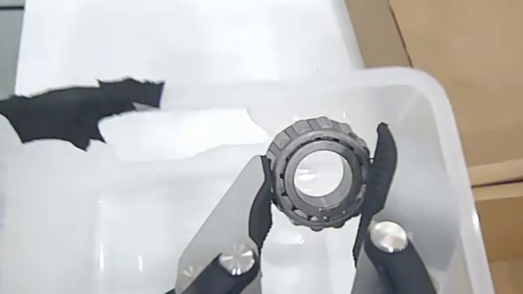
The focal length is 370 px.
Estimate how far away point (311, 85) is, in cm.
15.1
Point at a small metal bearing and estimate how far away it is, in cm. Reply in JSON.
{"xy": [307, 137], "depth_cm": 11.9}
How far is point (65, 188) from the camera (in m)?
0.23
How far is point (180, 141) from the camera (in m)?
0.24
